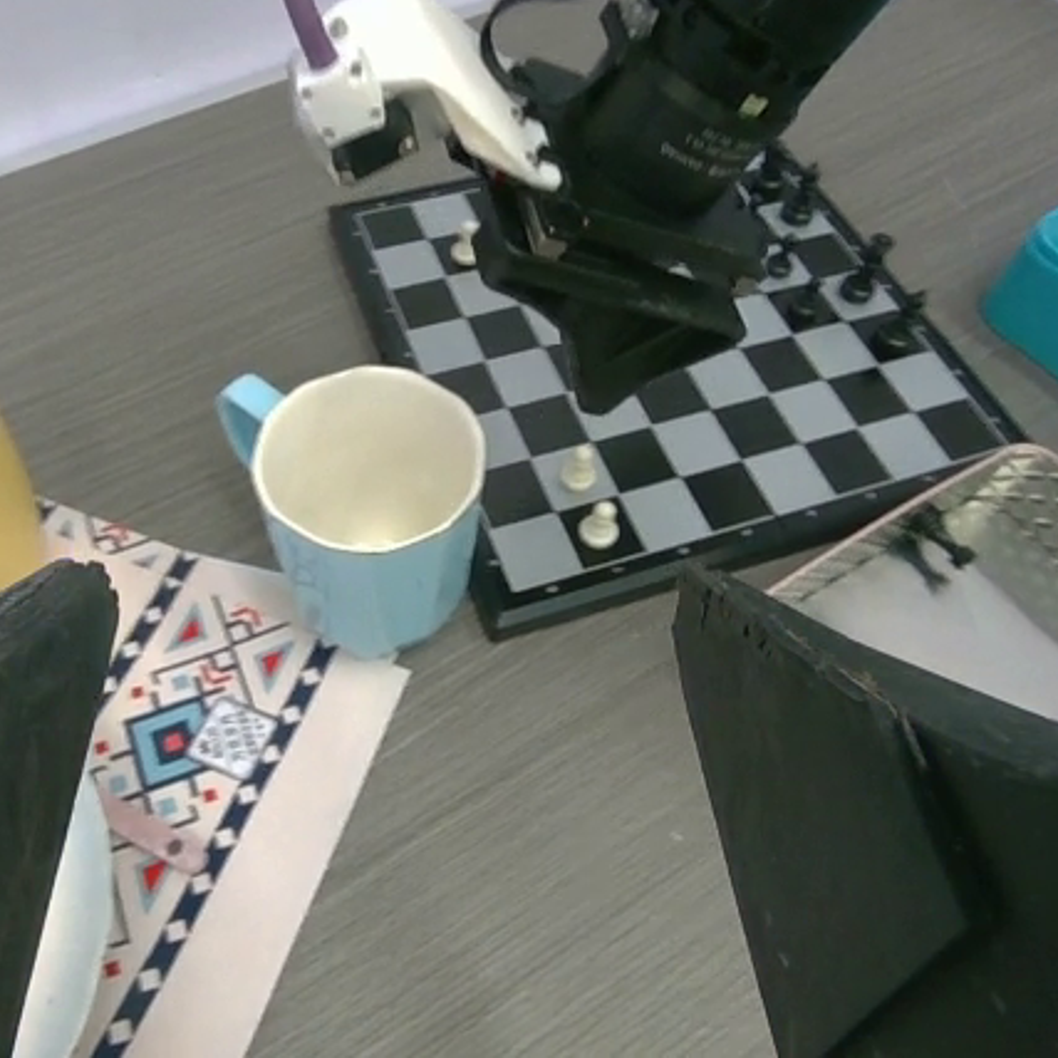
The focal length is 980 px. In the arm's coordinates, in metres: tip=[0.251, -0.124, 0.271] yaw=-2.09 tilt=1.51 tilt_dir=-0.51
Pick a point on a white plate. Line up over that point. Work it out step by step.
White plate: at (68, 970)
Going straight down, the gripper lands at: (410, 932)
Error right in the picture ≈ -0.114 m
Error up in the picture ≈ -0.018 m
Picture right, in the arm's axes = (cos(yaw), sin(yaw)) = (cos(-2.09), sin(-2.09)) = (-0.496, -0.868)
Picture up, in the arm's axes = (-sin(yaw), cos(yaw)) = (0.868, -0.496)
Move = error right · picture right + error up · picture up = -0.114 · (-0.496, -0.868) + (-0.018) · (0.868, -0.496) = (0.041, 0.108) m
Goal = tip + move = (0.251, -0.124) + (0.041, 0.108) = (0.292, -0.016) m
Length of the move = √(0.041² + 0.108²) = 0.116 m
Lined up already (within 0.02 m)? 0.116 ≥ 0.02, so no
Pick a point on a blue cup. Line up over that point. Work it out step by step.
Blue cup: at (365, 457)
Going straight down, the gripper lands at: (410, 932)
Error right in the picture ≈ -0.018 m
Error up in the picture ≈ 0.168 m
Picture right, in the arm's axes = (cos(yaw), sin(yaw)) = (cos(-2.09), sin(-2.09)) = (-0.496, -0.868)
Picture up, in the arm's axes = (-sin(yaw), cos(yaw)) = (0.868, -0.496)
Move = error right · picture right + error up · picture up = -0.018 · (-0.496, -0.868) + 0.168 · (0.868, -0.496) = (0.155, -0.068) m
Goal = tip + move = (0.251, -0.124) + (0.155, -0.068) = (0.406, -0.192) m
Length of the move = √(0.155² + (-0.068)²) = 0.169 m
Lined up already (within 0.02 m)? 0.169 ≥ 0.02, so no
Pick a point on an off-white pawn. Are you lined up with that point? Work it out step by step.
Off-white pawn: at (595, 531)
Going straight down, the gripper lands at: (410, 932)
Error right in the picture ≈ 0.083 m
Error up in the picture ≈ 0.158 m
Picture right, in the arm's axes = (cos(yaw), sin(yaw)) = (cos(-2.09), sin(-2.09)) = (-0.496, -0.868)
Picture up, in the arm's axes = (-sin(yaw), cos(yaw)) = (0.868, -0.496)
Move = error right · picture right + error up · picture up = 0.083 · (-0.496, -0.868) + 0.158 · (0.868, -0.496) = (0.096, -0.150) m
Goal = tip + move = (0.251, -0.124) + (0.096, -0.150) = (0.347, -0.274) m
Length of the move = √(0.096² + (-0.150)²) = 0.178 m
Lined up (within 0.02 m)? 0.178 ≥ 0.02, so no
